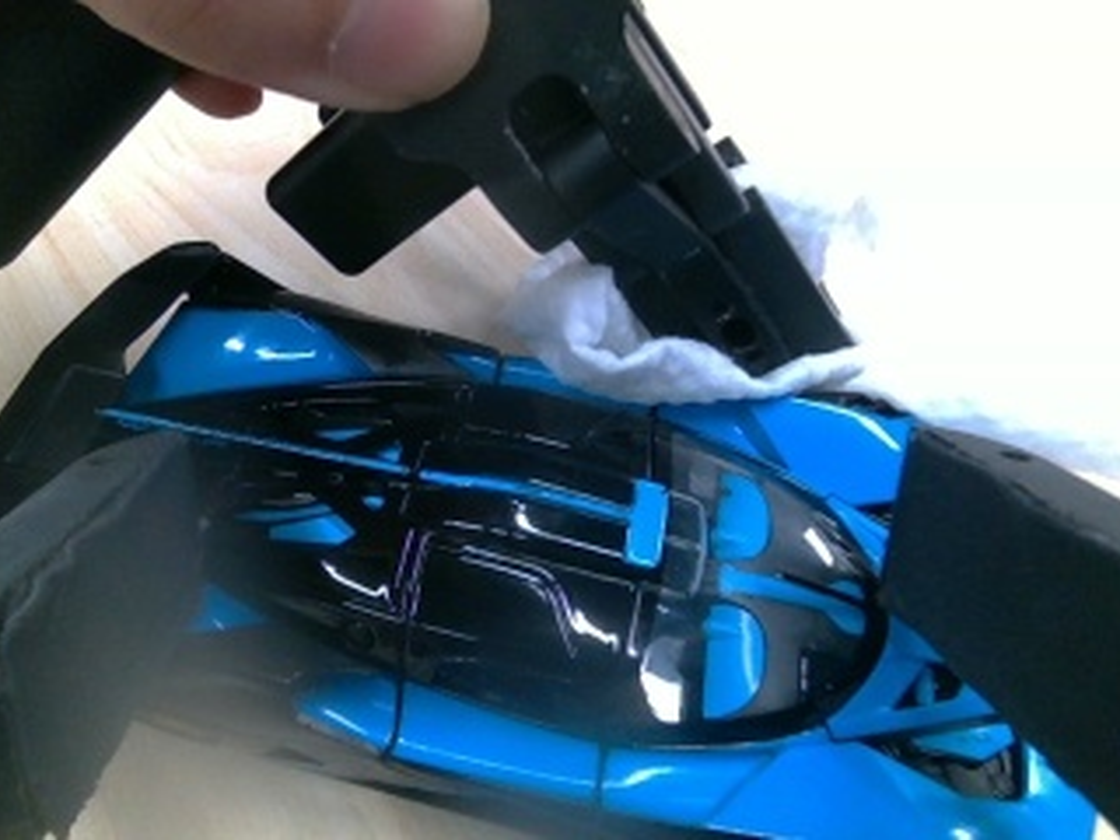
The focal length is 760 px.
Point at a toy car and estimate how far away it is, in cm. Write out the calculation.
Position in the image: (540, 603)
Edges: (490, 786), (583, 398)
Apparent size = sqrt((583 - 490)^2 + (786 - 398)^2) = 399 px
Real size ≈ 5.0 cm
Distance from the camera = focal length * real size / apparent size = 760 * 5.0 / 399 = 9.5 cm
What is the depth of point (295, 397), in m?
0.109
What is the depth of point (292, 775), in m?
0.107
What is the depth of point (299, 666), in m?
0.090
